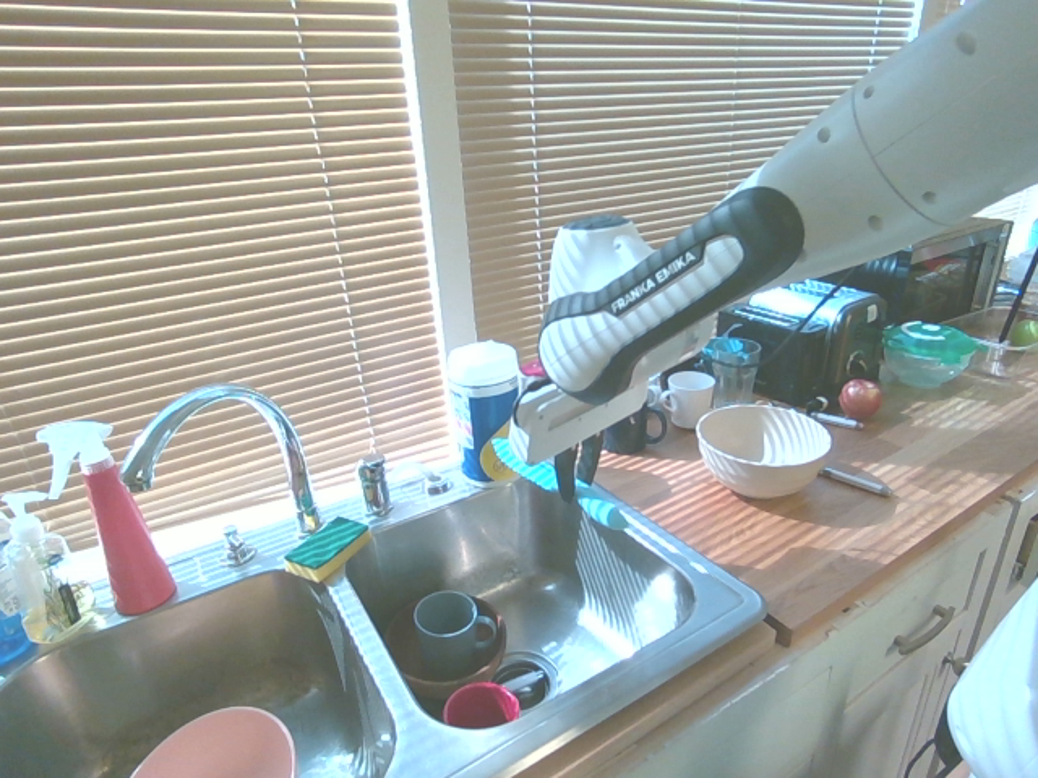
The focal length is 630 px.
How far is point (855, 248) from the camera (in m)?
0.407
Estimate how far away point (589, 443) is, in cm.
77.2
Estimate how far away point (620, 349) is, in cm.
50.4
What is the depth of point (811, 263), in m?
0.415
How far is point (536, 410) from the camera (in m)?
0.668
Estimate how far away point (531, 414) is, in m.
0.670
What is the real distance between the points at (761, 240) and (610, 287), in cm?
12.5
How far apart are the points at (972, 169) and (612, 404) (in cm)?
44.7
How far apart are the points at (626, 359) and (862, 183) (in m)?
0.201
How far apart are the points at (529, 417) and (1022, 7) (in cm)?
48.2
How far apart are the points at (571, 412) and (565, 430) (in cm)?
2.1
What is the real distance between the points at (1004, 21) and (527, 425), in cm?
48.1
